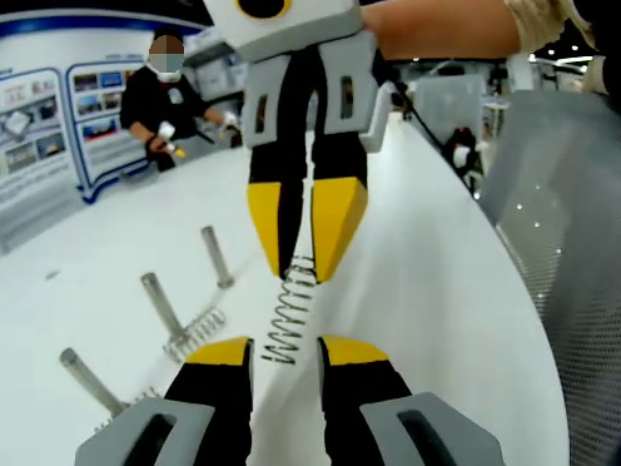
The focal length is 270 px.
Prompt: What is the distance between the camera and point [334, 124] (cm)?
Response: 11.7 cm.

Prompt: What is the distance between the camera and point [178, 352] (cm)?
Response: 16.0 cm.

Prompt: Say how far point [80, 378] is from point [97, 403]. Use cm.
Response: 5.3 cm.

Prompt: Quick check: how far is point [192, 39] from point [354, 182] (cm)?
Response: 293.3 cm.

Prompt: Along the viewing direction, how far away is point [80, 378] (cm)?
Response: 8.2 cm.

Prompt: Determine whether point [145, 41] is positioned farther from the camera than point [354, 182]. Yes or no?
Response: Yes.

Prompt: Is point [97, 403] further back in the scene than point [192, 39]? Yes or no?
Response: No.

